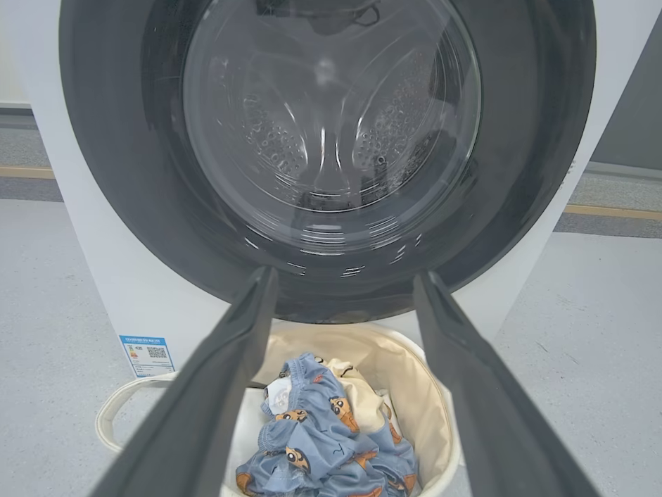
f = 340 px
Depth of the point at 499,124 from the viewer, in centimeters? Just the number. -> 34.9
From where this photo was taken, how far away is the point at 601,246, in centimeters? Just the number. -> 122.7
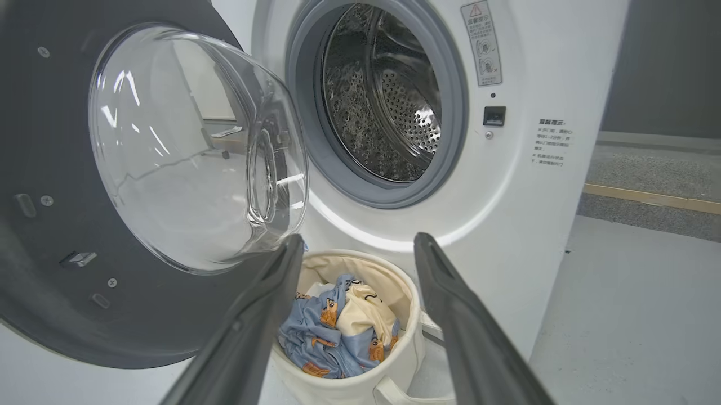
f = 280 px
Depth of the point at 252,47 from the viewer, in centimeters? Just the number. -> 48.5
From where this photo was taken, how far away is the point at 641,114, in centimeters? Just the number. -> 94.5
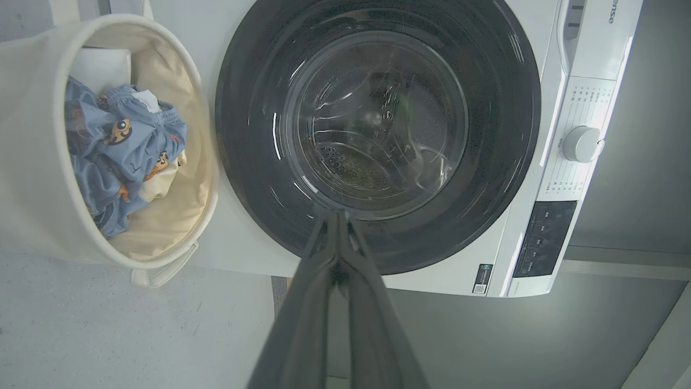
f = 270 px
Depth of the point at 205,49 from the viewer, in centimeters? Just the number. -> 45.7
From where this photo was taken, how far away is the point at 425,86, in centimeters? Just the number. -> 44.7
